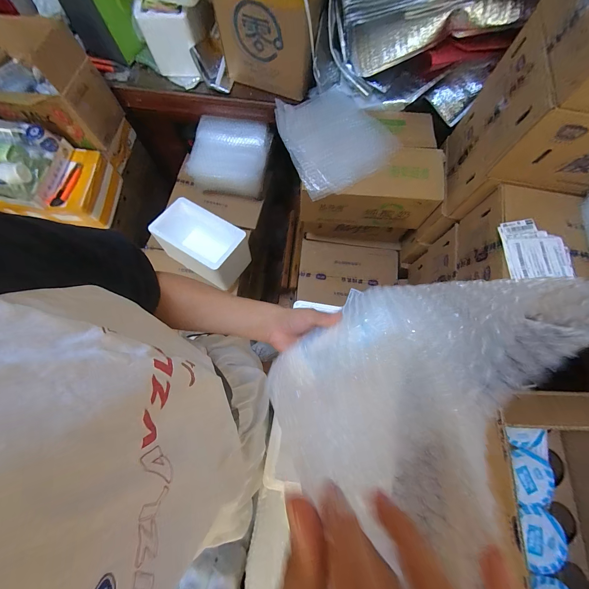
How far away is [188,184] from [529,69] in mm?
1056

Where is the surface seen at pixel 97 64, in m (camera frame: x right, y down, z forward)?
(-0.611, -0.714, 0.839)

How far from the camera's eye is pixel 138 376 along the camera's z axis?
0.747ft

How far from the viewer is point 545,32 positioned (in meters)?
0.506

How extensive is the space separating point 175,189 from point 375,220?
0.785m

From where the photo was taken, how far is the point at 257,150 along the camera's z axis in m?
0.959

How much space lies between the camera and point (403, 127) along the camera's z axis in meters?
0.778

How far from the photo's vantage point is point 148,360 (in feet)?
0.794

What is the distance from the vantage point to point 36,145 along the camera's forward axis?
0.787 meters

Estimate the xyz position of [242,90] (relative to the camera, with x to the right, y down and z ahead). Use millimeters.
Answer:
(-169, -669, 884)

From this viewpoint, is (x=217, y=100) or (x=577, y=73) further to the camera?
(x=217, y=100)

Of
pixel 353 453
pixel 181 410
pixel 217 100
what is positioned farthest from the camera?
pixel 217 100

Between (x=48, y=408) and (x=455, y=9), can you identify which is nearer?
(x=48, y=408)

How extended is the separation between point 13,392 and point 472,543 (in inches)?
10.55

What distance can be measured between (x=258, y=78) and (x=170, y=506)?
1049 mm

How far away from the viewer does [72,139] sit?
844 millimetres

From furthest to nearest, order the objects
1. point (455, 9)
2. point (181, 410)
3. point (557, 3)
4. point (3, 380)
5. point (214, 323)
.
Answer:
point (455, 9) > point (557, 3) > point (214, 323) > point (181, 410) > point (3, 380)

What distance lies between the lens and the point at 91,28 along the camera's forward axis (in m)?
0.863

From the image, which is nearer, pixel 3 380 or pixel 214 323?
pixel 3 380

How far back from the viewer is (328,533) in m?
0.117

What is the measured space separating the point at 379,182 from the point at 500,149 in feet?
0.867

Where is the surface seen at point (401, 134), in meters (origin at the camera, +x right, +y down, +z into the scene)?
(0.304, -0.457, 0.771)

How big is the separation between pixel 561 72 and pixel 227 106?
2.821ft
